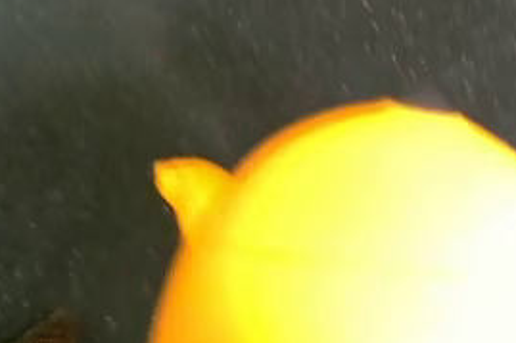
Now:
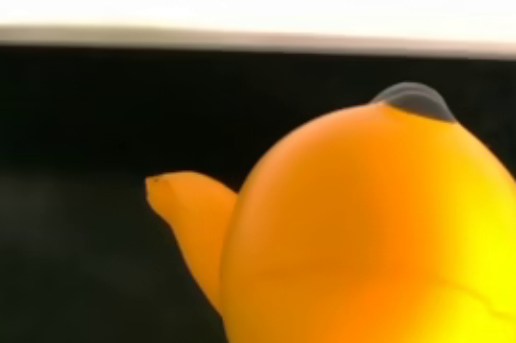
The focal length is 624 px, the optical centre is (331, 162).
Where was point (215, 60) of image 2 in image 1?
out of view
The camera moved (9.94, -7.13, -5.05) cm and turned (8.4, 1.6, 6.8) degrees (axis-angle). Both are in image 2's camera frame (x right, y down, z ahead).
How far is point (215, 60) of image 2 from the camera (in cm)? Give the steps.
Match in image 1: out of view, so can't triangulate
Estimated depth ≈ 31.3 cm
